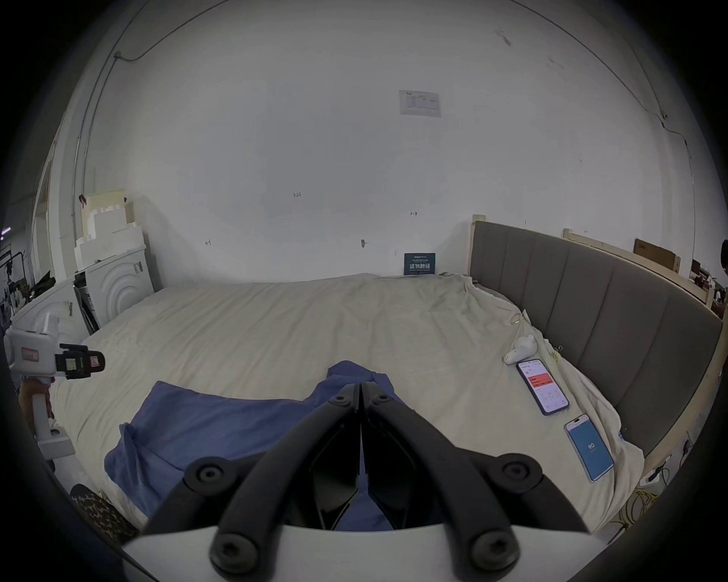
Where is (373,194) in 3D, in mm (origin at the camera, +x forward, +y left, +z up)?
(1035, -45, 501)

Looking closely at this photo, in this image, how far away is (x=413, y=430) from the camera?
64 mm

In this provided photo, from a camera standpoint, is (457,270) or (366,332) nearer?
(366,332)

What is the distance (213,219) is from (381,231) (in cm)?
101.9

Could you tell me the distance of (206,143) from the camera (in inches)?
34.31

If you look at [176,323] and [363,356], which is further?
[176,323]

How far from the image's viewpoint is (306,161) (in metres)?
0.96

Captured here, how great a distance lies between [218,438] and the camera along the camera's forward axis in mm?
281

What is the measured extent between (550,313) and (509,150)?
3.425ft

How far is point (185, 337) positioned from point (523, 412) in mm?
990

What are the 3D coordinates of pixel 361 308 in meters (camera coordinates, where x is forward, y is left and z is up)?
(0.766, 0.009, -0.062)

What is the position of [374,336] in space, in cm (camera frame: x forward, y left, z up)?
(60.5, -2.7, -12.7)

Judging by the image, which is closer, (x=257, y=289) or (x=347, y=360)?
(x=347, y=360)

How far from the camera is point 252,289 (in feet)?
3.35

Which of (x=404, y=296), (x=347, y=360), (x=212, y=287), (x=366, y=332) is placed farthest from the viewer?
(x=212, y=287)

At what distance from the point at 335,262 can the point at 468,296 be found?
0.71m

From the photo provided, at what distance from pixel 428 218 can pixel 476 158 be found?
456 mm

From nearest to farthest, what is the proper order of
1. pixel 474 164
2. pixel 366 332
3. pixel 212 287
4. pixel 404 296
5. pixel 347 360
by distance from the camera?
1. pixel 347 360
2. pixel 366 332
3. pixel 404 296
4. pixel 474 164
5. pixel 212 287

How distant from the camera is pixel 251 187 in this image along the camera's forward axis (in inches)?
39.55

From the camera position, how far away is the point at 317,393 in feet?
1.31

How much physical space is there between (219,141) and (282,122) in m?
0.42

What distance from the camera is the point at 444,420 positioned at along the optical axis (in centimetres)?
33.6

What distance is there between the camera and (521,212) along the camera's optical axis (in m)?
1.03
